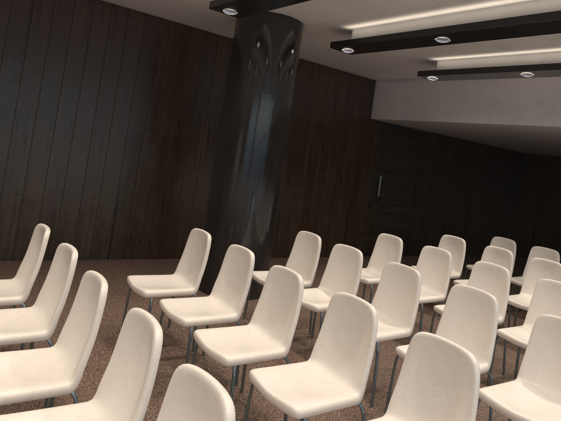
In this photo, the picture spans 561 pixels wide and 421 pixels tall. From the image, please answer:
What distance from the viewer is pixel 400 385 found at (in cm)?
255

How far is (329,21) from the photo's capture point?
529 centimetres

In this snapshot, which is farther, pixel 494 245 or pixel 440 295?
pixel 494 245

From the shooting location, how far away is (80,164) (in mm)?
6030

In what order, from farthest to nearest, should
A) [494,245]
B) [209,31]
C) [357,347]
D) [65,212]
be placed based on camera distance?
[494,245], [209,31], [65,212], [357,347]

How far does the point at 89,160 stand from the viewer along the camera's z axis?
6085mm

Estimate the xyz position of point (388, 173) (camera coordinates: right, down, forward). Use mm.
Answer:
(2023, -693, 9353)

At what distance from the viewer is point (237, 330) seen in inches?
133

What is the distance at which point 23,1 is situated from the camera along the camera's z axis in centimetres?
530

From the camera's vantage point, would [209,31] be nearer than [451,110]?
Yes

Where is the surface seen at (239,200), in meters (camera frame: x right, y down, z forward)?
(-0.45, -0.12, 5.48)

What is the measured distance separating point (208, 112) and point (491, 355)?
4.78 m

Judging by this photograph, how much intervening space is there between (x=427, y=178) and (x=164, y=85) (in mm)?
5765

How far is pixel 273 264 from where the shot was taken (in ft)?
24.8

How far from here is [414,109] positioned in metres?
8.02

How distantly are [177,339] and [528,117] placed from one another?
17.1 ft

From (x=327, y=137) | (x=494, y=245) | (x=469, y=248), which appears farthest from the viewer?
(x=469, y=248)

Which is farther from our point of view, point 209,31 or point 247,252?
point 209,31

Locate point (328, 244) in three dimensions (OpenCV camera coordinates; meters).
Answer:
(0.81, 0.56, 8.67)

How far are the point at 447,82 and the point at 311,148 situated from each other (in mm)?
2360

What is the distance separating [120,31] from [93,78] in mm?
675

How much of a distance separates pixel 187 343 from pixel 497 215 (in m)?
9.46

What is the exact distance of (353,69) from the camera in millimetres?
7934
